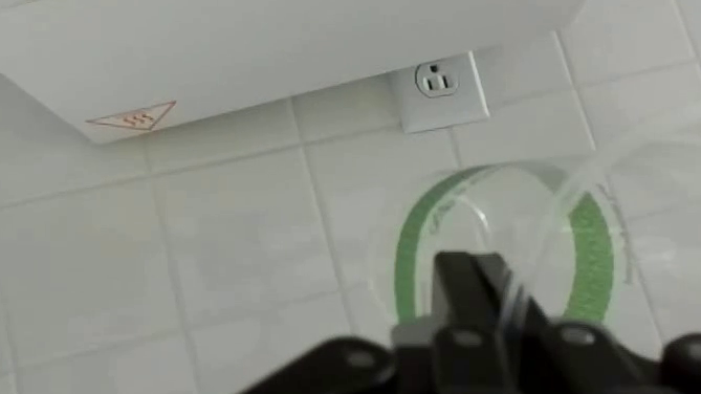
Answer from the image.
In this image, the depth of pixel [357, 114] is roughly 57 cm.
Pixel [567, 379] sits 11 cm from the camera.
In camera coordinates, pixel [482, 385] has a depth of 11 cm.
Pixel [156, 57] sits 42 cm from the camera.
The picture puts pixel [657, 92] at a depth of 61 cm.
